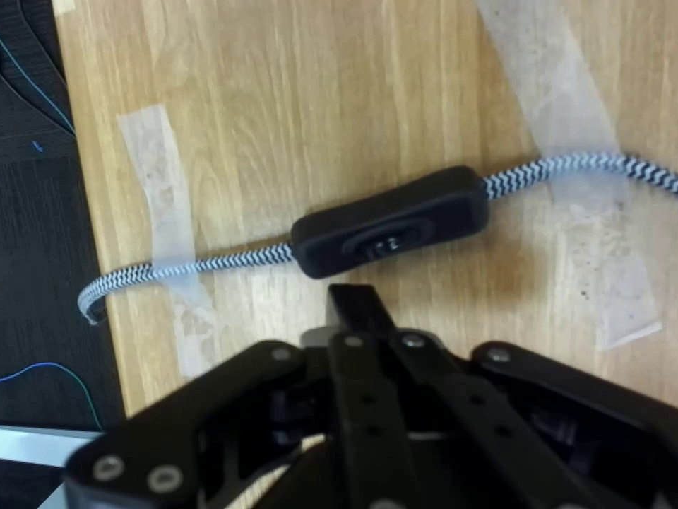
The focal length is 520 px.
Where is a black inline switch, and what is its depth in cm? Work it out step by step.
Pixel: (430, 211)
Endpoints: (292, 250), (485, 193)
Apparent size = √((485 − 292)² + (250 − 193)²) = 201 px
Actual size ≈ 5.6 cm
Distance = focal length × actual size ÷ apparent size = 520 × 5.6 ÷ 201 = 14.5 cm
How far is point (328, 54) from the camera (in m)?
0.16
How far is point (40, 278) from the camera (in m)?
1.10
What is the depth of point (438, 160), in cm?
15.9
